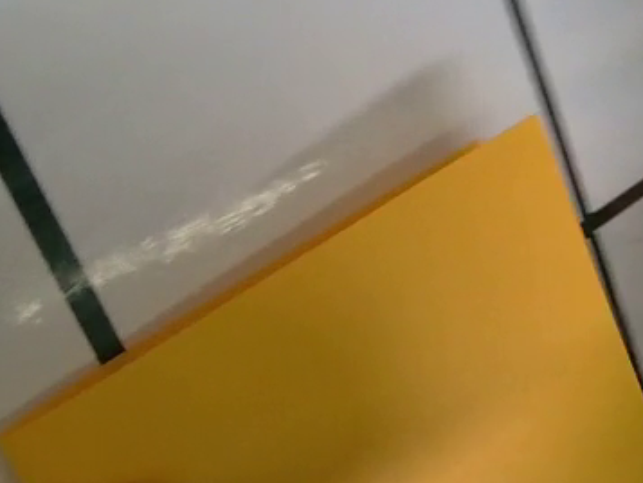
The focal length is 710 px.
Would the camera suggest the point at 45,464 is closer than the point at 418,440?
Yes

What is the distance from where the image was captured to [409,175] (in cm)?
12.9

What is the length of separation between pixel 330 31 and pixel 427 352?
0.057 m

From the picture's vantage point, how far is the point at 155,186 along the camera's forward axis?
0.350ft

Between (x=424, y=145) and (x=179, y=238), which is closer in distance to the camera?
(x=179, y=238)

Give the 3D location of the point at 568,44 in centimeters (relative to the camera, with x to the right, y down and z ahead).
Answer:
(5.4, -4.3, 15.2)

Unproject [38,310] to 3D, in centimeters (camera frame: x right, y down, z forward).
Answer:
(-3.7, 0.9, 9.8)

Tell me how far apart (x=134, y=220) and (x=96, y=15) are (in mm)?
29

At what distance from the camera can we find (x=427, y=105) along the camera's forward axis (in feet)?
0.432

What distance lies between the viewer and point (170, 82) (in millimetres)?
109

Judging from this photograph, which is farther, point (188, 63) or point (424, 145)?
point (424, 145)

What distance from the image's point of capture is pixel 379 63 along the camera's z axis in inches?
5.00

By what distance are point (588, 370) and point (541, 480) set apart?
2.3cm

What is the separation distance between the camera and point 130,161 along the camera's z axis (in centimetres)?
10.5

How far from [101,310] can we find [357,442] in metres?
0.044

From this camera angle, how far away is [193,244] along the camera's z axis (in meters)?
0.109

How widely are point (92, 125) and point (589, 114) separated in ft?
0.345

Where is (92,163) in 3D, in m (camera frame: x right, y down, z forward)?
(-0.031, -0.011, 0.103)

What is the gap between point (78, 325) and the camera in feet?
0.330

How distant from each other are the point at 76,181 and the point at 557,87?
0.100 metres

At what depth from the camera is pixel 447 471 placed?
0.121 meters
